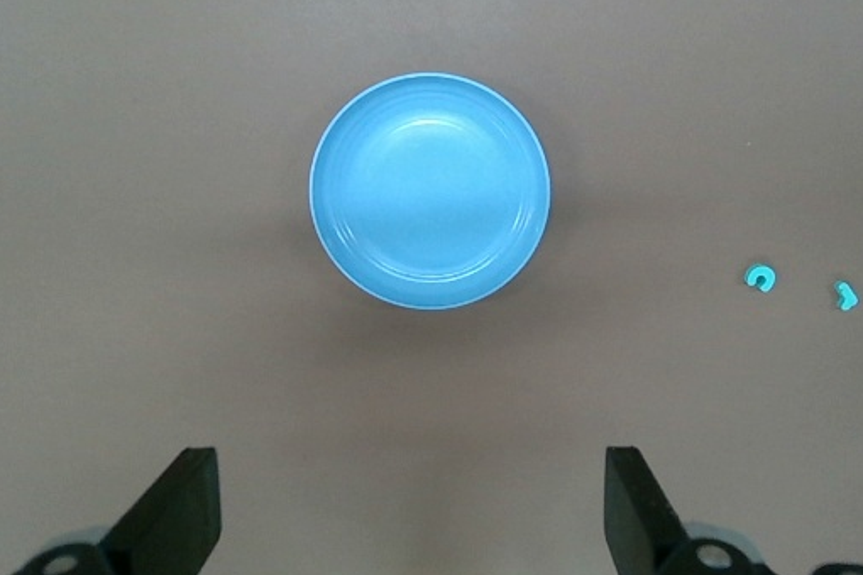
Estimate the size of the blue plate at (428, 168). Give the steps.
Actual size ≈ 19.6 cm
Opposite edges: (310, 191), (549, 191)
Size in the image = 549 − 310 = 239 px
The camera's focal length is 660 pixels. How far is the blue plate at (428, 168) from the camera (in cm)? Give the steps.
Distance = focal length × actual size / size in the image = 660 × 19.6 / 239 = 54.1 cm
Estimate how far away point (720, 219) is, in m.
0.574
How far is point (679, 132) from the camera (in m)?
0.558
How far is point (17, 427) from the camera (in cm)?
59.5
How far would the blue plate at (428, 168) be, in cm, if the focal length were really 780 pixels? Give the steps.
Distance = focal length × actual size / size in the image = 780 × 19.6 / 239 = 64.0 cm
